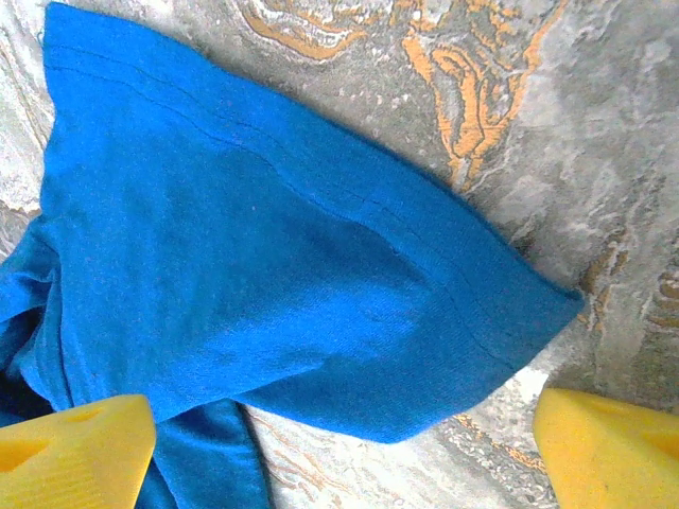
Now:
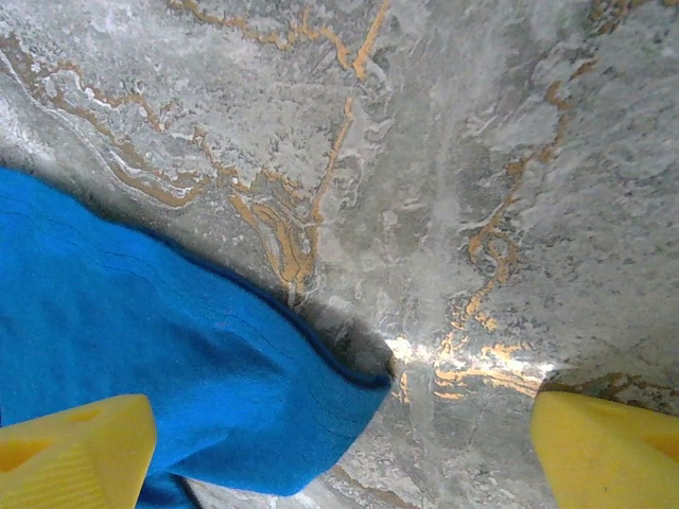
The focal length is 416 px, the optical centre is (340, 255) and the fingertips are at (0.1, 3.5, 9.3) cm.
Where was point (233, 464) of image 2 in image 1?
[326, 398]
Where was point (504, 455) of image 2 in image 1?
out of view
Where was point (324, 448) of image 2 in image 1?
[473, 378]
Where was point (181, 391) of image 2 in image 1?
[286, 296]
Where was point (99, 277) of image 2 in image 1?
[201, 155]
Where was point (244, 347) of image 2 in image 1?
[378, 245]
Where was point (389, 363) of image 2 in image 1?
[588, 273]
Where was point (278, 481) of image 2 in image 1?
[384, 423]
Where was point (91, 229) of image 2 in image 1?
[207, 87]
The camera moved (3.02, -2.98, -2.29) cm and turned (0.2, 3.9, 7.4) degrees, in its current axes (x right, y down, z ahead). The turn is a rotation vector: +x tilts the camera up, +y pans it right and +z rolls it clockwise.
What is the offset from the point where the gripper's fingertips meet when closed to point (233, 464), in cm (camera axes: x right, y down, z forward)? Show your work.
Same point in image 1: (326, 398)
Lens distortion: small
With the camera's turn undone = (326, 398) rotated by (-0.2, -3.9, -7.4) degrees = (316, 403)
Parallax in x = 316 - 233 = 83 px
Pixels from centre = 316 - 340 = -24 px
Depth = (focal length * move right - pixels from centre * move ahead) / parallax = (416 * 3.02 - (-24) * (-2.29)) / 83 = (1256.32 - 54.96) / 83 = 1201.36 / 83 = 14.5 cm
Right of the camera = (x - centre x) * depth / focal length = (233 - 340) * 14.5 / 416 = -3.7 cm
Down from the camera = (y - centre y) * depth / focal length = (464 - 255) * 14.5 / 416 = 7.3 cm
Offset = (right, down, depth) - fingertips = (-3.7, 7.3, 14.5) - (0.1, 3.5, 9.3) = (-3.8, 3.8, 5.2) cm
Between the fingers? no
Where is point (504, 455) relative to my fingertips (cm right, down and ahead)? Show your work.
Same point in image 1: out of view, so can't triangulate
Estimated depth ~ 10.1 cm
Right of the camera = (x - centre x) * depth / focal length = (504 - 340) * 10.1 / 416 = 4.0 cm
Down from the camera = (y - centre y) * depth / focal length = (455 - 255) * 10.1 / 416 = 4.9 cm
Offset = (right, down, depth) - fingertips = (4.0, 4.9, 10.1) - (0.1, 3.5, 9.3) = (3.9, 1.4, 0.8) cm
Between the fingers? maybe
